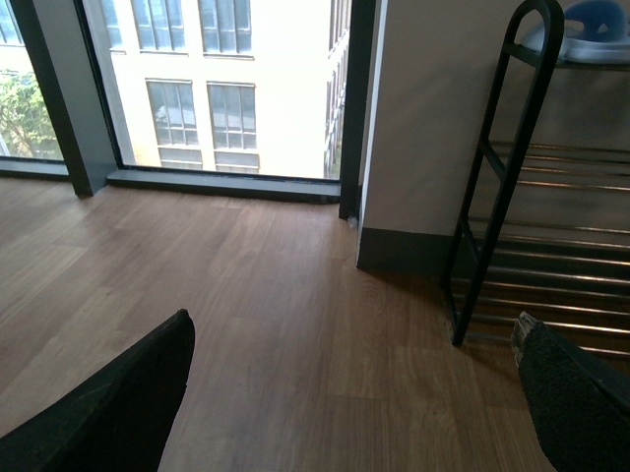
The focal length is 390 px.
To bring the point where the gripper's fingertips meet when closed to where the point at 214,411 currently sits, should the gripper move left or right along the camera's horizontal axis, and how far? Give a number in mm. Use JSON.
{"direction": "left", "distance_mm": 168}

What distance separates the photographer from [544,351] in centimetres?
8.5

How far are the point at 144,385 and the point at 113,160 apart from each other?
1.493m

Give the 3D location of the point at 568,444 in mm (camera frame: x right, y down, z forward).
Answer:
(50, 40, 77)

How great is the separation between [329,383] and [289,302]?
0.219 metres

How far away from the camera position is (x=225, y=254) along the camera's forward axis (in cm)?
99.2

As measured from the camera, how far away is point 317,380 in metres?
0.667

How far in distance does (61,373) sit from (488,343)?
77.1 centimetres

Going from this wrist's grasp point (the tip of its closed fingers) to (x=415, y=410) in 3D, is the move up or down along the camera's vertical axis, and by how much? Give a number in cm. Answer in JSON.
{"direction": "down", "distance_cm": 24.8}

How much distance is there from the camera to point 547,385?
84 millimetres

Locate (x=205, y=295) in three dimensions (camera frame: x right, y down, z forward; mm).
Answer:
(-238, 117, 851)

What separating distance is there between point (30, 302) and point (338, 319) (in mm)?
657

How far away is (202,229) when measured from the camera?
1.102m

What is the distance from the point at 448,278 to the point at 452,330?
0.460 ft

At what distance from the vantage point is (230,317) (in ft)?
2.602

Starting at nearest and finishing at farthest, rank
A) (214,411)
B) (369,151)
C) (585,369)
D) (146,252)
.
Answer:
(585,369) < (214,411) < (369,151) < (146,252)

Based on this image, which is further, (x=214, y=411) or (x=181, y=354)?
(x=214, y=411)

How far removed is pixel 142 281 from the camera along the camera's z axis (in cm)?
89.2

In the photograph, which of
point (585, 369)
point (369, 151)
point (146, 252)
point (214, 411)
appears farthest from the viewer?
point (146, 252)

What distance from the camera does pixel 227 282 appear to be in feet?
2.921

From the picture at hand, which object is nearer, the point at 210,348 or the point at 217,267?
the point at 210,348

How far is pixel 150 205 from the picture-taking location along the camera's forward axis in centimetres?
123.2

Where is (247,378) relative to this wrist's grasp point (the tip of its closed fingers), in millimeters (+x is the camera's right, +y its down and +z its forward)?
(-124, 212, 568)

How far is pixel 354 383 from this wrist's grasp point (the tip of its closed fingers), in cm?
60.5

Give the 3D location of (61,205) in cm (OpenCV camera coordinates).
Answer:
(-79.7, -11.5, 122.5)

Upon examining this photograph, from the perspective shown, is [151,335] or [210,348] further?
[210,348]

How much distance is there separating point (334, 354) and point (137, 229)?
2.291 ft
